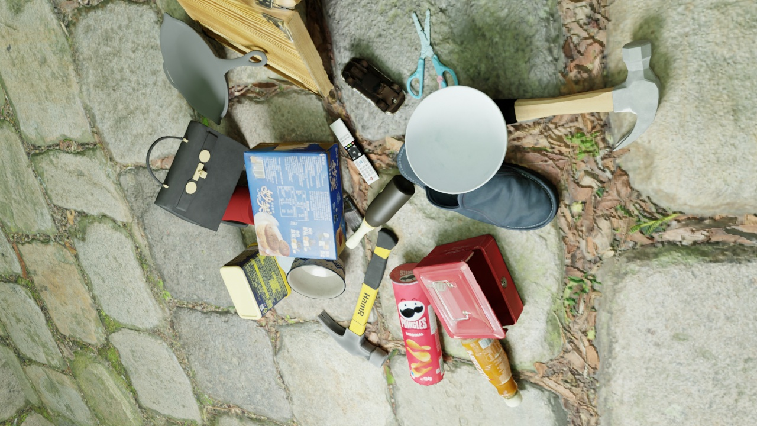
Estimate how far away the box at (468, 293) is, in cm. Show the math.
Opposite edges: (454, 241), (496, 339)
Physical span parallel to the image plane ≈ 17.9 cm
Span in the image = √((496 - 454)² + (339 - 241)²) = 107 px
Focal length ≈ 540 px
Distance = focal length · physical span / span in the image = 540 · 17.9 / 107 = 90.3 cm
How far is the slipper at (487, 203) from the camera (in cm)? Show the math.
Opposite edges: (398, 168), (559, 204)
Physical span parallel to the image plane ≈ 25.3 cm
Span in the image = √((559 - 398)² + (204 - 168)²) = 165 px
Distance = focal length · physical span / span in the image = 540 · 25.3 / 165 = 82.8 cm
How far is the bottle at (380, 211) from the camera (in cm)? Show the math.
Opposite edges: (408, 180), (348, 247)
Physical span parallel to the image plane ≈ 16.1 cm
Span in the image = √((408 - 348)² + (247 - 180)²) = 90 px
Distance = focal length · physical span / span in the image = 540 · 16.1 / 90 = 96.6 cm
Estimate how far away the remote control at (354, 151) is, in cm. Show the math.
Opposite edges: (334, 120), (374, 182)
Physical span parallel to the image plane ≈ 12.8 cm
Span in the image = √((374 - 334)² + (182 - 120)²) = 74 px
Distance = focal length · physical span / span in the image = 540 · 12.8 / 74 = 93.4 cm
